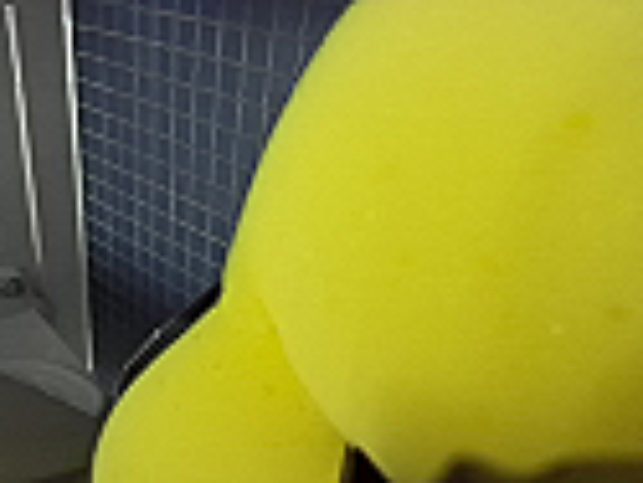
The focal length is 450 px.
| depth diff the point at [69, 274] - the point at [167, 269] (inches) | 7.5 |
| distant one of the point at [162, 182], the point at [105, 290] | point at [105, 290] |
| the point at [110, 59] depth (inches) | 35.2 |
